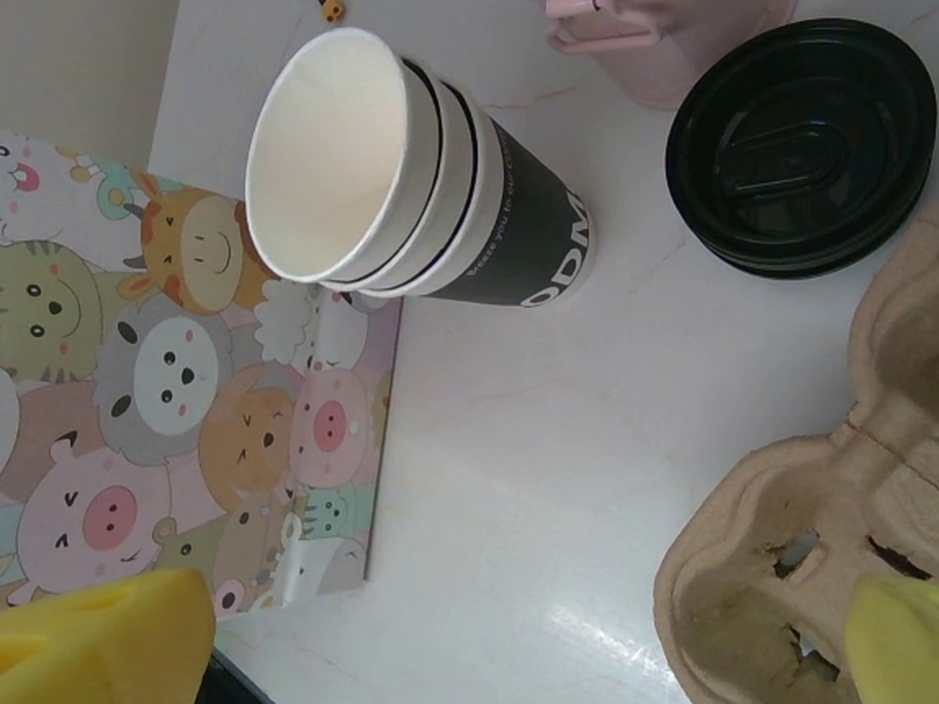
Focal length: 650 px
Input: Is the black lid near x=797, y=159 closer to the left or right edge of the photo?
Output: right
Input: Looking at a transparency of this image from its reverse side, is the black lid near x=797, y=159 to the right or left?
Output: left
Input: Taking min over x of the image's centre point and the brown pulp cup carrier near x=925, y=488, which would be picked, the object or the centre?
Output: the centre
